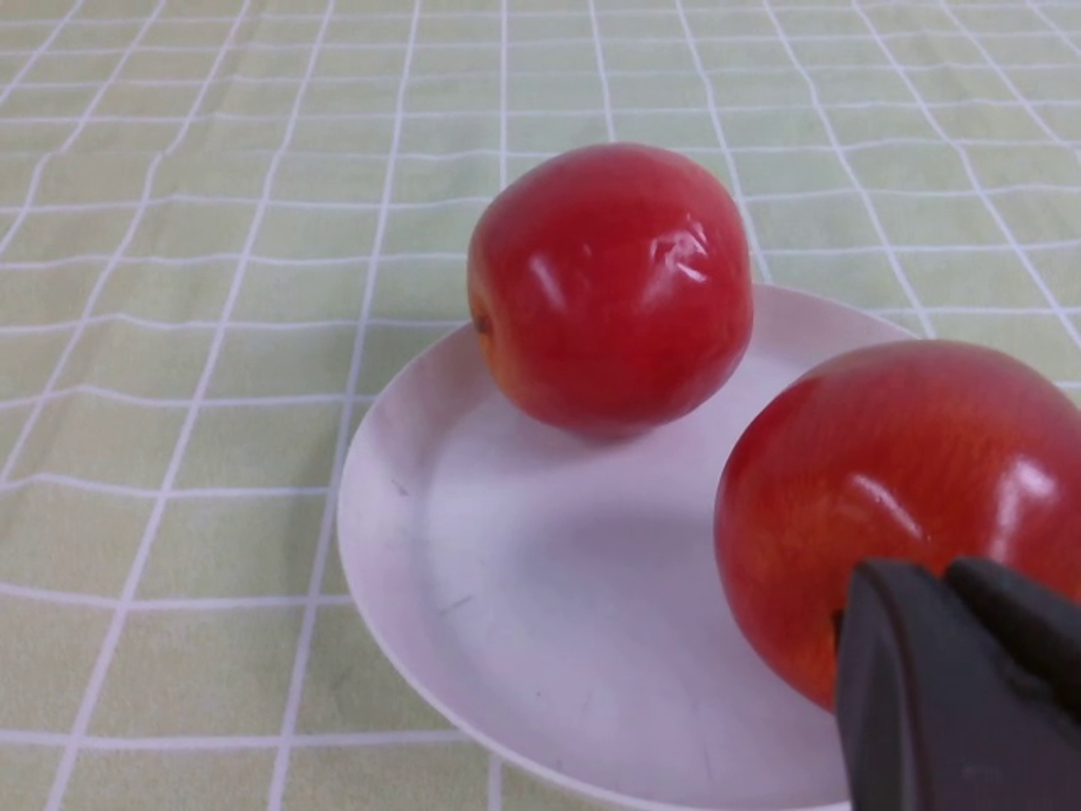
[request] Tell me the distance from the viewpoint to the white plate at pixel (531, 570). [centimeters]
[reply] Close to 27.0 cm.
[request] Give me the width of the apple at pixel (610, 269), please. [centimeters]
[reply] Just about 7.3 cm.
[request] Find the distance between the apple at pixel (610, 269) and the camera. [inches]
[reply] 9.6 in from the camera.
